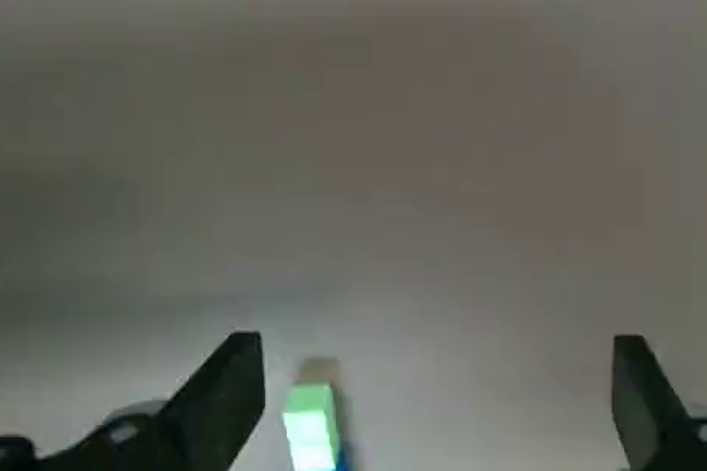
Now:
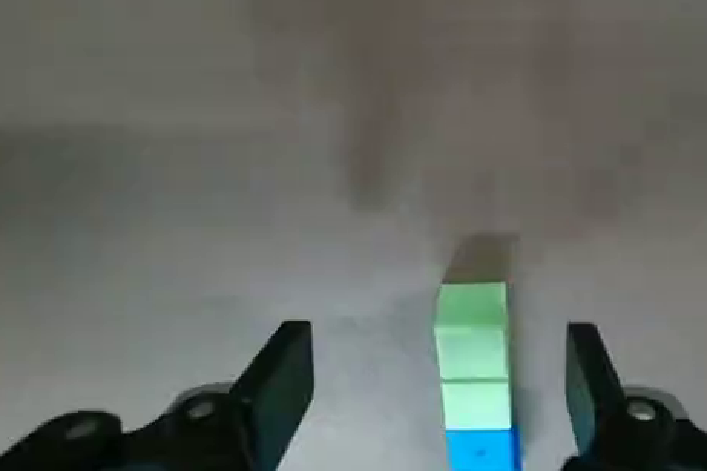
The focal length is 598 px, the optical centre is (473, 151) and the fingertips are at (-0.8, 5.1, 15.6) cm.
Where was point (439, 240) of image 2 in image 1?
[288, 362]
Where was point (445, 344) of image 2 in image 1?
[292, 423]
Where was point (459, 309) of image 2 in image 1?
[303, 400]
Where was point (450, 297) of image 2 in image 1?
[296, 394]
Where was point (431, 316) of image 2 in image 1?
[281, 406]
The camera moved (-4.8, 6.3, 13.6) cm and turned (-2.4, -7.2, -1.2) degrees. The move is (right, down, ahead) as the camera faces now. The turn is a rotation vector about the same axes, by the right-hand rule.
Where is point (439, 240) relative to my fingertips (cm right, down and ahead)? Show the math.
Same point in image 1: (288, 362)
Lens distortion: small
With the camera's turn undone = (288, 362) rotated by (2.4, 7.2, 1.2) degrees = (366, 325)
Disparity in y = 325 - 240 = 85 px
Pixels from centre = 325 - 151 = 174 px
Depth = (focal length * move down - pixels from centre * move ahead) / disparity = (598 * 6.3 - 174 * 13.6) / 85 = (3767.4 - 2366.4) / 85 = 1401 / 85 = 16.5 cm
Right of the camera = (x - centre x) * depth / focal length = (439 - 473) * 16.5 / 598 = -0.9 cm
Down from the camera = (y - centre y) * depth / focal length = (240 - 151) * 16.5 / 598 = 2.5 cm
Offset = (right, down, depth) - fingertips = (-0.9, 2.5, 16.5) - (-0.8, 5.1, 15.6) = (-0.1, -2.6, 0.9) cm
Between the fingers? no
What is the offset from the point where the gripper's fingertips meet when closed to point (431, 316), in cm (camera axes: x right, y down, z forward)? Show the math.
Same point in image 1: (281, 406)
Lens distortion: small
With the camera's turn undone = (281, 406) rotated by (2.4, 7.2, 1.2) degrees = (359, 366)
Disparity in x = 359 - 431 = -72 px
Pixels from centre = 359 - 473 = -114 px
Depth = (focal length * move right - pixels from centre * move ahead) / disparity = (598 * (-4.8) - (-114) * 13.6) / (-72) = (-2870.4 - (-1550.4)) / (-72) = -1320 / (-72) = 18.3 cm
Right of the camera = (x - centre x) * depth / focal length = (431 - 473) * 18.3 / 598 = -1.3 cm
Down from the camera = (y - centre y) * depth / focal length = (316 - 151) * 18.3 / 598 = 5.0 cm
Offset = (right, down, depth) - fingertips = (-1.3, 5.0, 18.3) - (-0.8, 5.1, 15.6) = (-0.5, -0.1, 2.7) cm
Between the fingers? no
